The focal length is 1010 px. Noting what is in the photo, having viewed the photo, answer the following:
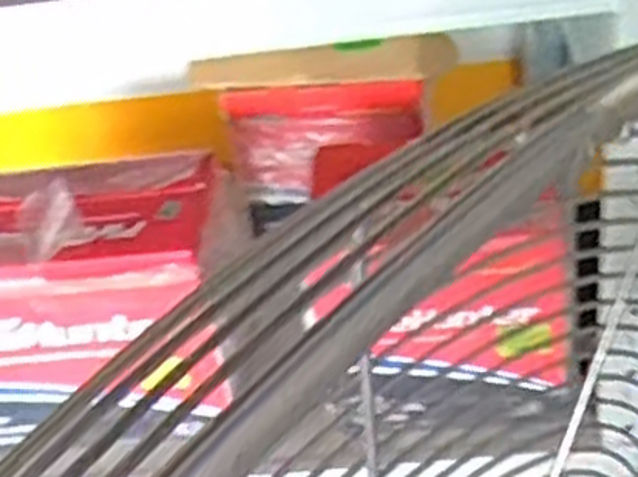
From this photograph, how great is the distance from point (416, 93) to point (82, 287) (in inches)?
16.82

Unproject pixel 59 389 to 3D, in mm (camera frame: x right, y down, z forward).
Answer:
(-262, 153, 1029)

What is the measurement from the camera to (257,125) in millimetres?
1179

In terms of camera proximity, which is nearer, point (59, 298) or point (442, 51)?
point (59, 298)

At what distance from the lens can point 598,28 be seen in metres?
0.722

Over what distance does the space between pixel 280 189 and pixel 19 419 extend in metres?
0.399

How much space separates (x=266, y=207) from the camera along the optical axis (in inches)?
48.92

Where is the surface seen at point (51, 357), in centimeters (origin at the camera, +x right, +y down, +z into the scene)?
(-26.4, 11.7, 100.5)

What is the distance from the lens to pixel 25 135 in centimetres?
151.5

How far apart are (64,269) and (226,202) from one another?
0.224m

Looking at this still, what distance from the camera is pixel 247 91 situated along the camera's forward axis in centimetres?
116.5

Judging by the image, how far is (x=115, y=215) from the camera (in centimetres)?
96.7

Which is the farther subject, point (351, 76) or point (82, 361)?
point (351, 76)

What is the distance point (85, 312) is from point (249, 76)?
356 millimetres

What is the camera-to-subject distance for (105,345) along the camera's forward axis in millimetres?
1000

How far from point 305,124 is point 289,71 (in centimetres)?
7.0

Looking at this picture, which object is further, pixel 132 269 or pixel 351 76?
pixel 351 76

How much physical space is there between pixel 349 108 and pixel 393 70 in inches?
3.07

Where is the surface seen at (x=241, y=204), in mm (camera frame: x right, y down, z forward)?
(-90, -39, 1173)

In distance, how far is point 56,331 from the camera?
0.986m

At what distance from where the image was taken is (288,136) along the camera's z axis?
118.3cm
